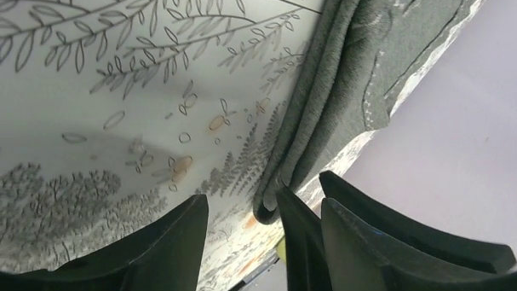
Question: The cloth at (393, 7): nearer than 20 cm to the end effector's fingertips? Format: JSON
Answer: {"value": true}

